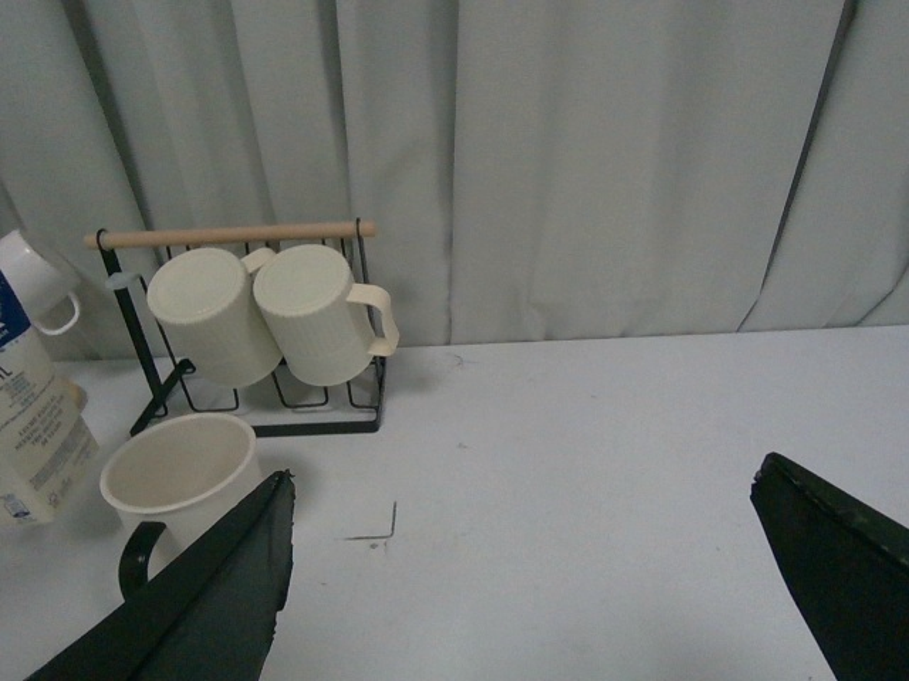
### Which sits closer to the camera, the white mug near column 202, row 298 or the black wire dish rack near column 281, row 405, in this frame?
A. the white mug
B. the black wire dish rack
A

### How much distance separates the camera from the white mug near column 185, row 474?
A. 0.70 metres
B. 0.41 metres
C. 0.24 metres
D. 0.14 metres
B

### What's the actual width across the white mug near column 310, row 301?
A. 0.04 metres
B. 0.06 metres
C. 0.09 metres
C

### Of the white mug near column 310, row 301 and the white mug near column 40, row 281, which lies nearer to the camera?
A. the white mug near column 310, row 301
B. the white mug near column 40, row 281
A

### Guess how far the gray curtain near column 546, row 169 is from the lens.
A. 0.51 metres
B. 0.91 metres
A

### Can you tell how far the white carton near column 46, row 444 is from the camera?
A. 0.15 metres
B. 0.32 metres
B

